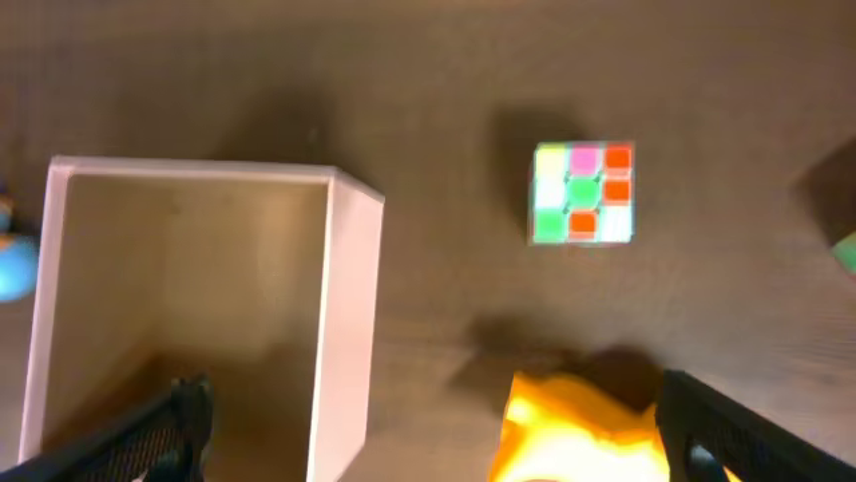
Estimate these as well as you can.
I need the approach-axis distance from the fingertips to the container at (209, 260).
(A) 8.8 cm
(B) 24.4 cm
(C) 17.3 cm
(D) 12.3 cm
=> B
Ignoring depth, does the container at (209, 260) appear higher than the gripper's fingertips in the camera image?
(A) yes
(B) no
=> A
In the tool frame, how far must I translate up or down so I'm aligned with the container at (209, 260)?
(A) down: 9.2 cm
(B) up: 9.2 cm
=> A
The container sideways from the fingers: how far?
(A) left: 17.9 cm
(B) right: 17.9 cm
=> A
